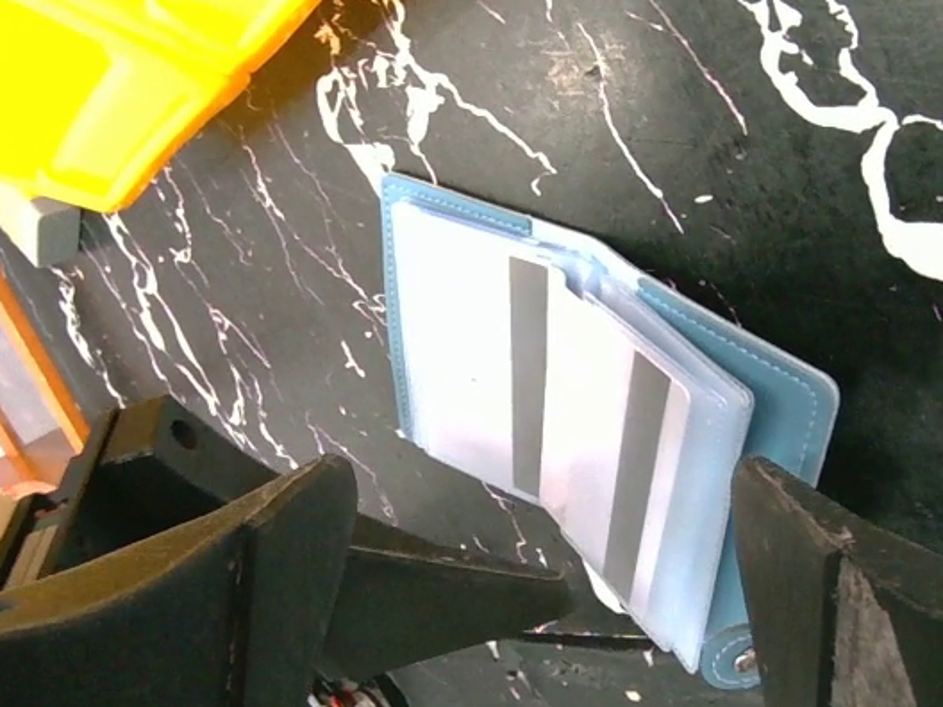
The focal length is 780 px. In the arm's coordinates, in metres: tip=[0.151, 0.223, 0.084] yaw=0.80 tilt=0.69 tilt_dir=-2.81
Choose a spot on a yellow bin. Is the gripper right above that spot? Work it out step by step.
Yellow bin: pixel (33, 84)
Where the gripper would land: (660, 369)
Offset right in the image ≈ -0.238 m
Offset up in the image ≈ 0.037 m
Image right, in the arm's axes = (cos(yaw), sin(yaw)) = (cos(0.80), sin(0.80)) = (0.697, 0.717)
Image up, in the arm's axes = (-sin(yaw), cos(yaw)) = (-0.717, 0.697)
Move = offset right × image right + offset up × image up = -0.238 × (0.697, 0.717) + 0.037 × (-0.717, 0.697) = (-0.192, -0.145) m
New position = tip + move = (0.151, 0.223) + (-0.192, -0.145) = (-0.041, 0.078) m
Length of the move = √((-0.192)² + (-0.145)²) = 0.241 m
Lined up (within 0.02 m)? 0.241 ≥ 0.02, so no
